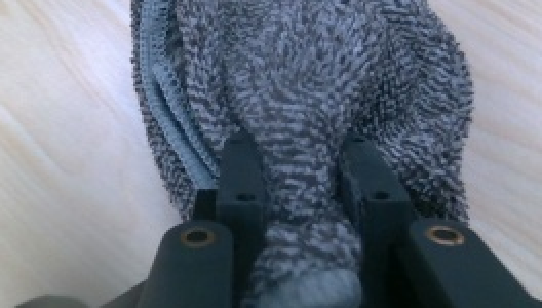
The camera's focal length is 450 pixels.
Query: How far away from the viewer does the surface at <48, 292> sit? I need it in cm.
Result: 15.0 centimetres.
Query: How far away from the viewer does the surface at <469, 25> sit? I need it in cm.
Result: 19.3 centimetres.
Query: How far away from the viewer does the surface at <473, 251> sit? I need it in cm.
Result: 6.7 centimetres.
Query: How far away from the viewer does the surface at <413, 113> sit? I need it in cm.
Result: 10.5 centimetres.
